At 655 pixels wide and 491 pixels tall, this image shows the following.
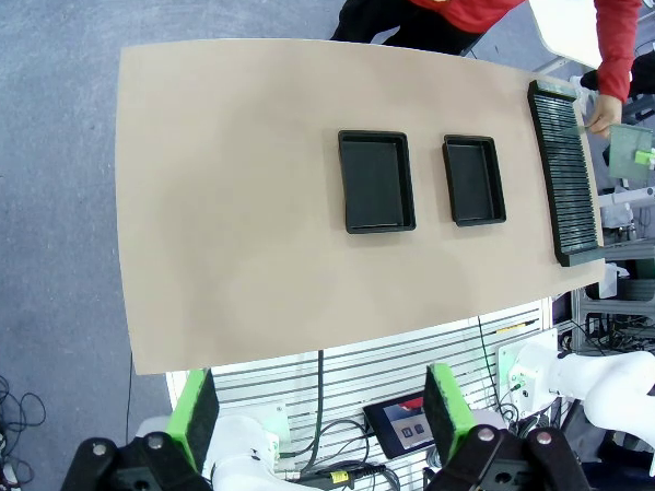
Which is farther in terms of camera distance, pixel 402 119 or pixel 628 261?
pixel 628 261

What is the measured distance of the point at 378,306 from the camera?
2.389 ft

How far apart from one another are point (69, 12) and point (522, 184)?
192.7 centimetres

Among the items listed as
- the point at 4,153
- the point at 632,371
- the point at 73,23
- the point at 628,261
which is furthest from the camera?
the point at 628,261

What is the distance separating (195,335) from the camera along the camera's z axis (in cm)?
62.6

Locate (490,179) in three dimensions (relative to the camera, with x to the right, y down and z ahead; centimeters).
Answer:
(36.3, -14.7, 81.9)

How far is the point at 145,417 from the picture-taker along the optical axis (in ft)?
4.466

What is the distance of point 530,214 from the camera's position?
2.829 feet

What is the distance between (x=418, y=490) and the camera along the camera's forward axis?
2.936 ft

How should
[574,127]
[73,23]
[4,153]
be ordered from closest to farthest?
[574,127] < [4,153] < [73,23]

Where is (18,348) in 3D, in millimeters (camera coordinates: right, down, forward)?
(-1260, 413, 1208)

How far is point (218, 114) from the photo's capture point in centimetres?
65.5

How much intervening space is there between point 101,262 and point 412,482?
1.314 metres

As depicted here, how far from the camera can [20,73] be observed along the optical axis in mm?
1222

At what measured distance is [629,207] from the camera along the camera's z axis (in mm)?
2201

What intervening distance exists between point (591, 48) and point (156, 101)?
4.486ft

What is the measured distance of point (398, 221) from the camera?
0.748m

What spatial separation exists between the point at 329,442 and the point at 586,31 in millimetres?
1555

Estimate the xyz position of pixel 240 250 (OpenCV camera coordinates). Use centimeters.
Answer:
(-14.8, 0.9, 65.7)

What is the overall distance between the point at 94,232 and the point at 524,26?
2.797 metres

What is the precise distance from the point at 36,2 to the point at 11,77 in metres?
0.412

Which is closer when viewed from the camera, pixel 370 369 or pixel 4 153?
pixel 370 369

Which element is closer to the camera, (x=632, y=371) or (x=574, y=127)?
(x=632, y=371)
